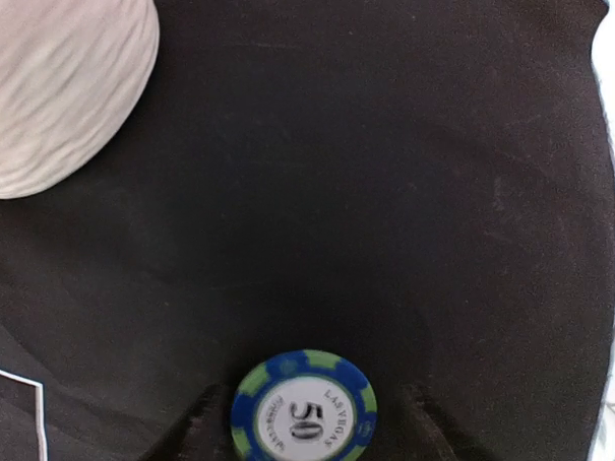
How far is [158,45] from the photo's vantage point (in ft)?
0.318

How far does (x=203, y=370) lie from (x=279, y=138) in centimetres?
7.4

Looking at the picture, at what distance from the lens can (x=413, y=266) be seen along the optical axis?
0.355 ft

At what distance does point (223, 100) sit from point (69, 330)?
8.9 centimetres

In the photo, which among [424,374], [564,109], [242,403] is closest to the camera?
[242,403]

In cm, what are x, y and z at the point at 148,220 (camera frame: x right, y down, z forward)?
(-4.8, -0.3, 9.7)

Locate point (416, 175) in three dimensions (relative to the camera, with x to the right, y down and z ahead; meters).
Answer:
(0.037, -0.019, 0.112)

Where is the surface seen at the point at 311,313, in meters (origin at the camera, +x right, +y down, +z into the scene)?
(0.001, 0.025, 0.101)

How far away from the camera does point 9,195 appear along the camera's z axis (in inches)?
3.27

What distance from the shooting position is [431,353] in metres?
0.106

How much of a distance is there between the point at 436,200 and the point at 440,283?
28 millimetres

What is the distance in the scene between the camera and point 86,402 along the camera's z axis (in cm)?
8.6

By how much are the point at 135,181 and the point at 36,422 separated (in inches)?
3.67

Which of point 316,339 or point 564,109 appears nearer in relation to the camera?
point 316,339

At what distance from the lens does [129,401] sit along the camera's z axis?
0.089 meters

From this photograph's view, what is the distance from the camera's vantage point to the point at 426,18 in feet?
0.401

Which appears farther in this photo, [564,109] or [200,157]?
[564,109]

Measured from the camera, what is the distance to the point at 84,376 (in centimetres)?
8.7

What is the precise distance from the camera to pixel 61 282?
0.090 meters

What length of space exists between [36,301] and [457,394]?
147mm

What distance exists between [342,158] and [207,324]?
65mm

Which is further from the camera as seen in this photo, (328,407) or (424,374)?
(424,374)

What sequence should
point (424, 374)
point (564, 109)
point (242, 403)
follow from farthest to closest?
point (564, 109), point (424, 374), point (242, 403)
